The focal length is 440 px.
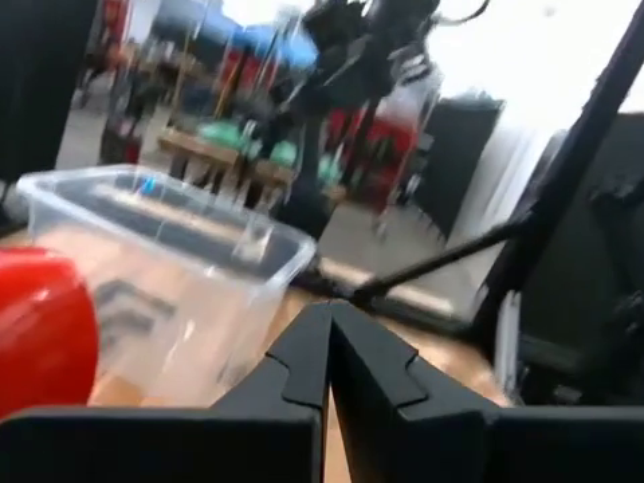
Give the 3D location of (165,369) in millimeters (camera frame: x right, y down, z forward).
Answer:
(-141, 115, 380)

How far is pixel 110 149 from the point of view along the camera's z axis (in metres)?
3.632

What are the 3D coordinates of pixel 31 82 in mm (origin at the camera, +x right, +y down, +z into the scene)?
(-1839, -1009, 2618)

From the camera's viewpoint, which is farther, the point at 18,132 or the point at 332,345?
the point at 18,132

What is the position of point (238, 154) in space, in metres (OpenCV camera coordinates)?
(-0.337, -0.346, 1.724)

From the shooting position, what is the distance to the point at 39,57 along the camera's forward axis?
8.549 feet

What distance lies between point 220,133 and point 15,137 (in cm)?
162.2

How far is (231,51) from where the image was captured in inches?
187.46

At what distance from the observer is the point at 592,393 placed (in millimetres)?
772

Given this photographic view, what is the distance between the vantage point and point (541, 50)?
483.9 cm

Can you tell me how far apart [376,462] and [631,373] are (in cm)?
88.4

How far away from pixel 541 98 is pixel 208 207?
5.377 meters

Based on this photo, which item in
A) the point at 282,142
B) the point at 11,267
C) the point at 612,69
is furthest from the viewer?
the point at 282,142

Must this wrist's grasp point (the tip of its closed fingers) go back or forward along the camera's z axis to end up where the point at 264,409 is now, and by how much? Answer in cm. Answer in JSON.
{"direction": "back", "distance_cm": 5.4}

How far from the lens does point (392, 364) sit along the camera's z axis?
0.235ft

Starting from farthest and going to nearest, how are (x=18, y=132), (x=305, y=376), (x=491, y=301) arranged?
(x=18, y=132) → (x=491, y=301) → (x=305, y=376)

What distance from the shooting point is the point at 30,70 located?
2.572m

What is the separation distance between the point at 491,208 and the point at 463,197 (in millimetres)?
413

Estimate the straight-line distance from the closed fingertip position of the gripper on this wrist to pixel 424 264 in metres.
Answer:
0.633

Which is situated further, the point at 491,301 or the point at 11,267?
the point at 491,301

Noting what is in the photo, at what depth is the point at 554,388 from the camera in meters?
0.766

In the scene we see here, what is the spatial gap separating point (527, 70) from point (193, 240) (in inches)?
210.41

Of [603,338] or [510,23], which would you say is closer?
[603,338]

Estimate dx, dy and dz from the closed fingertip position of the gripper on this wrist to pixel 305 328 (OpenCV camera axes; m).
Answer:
(-0.006, -0.003, -0.023)

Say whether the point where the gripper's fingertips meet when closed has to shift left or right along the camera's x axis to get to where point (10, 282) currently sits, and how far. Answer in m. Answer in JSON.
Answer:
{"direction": "left", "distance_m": 0.154}

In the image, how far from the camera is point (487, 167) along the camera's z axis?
5.244 meters

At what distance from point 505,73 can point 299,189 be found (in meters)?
5.067
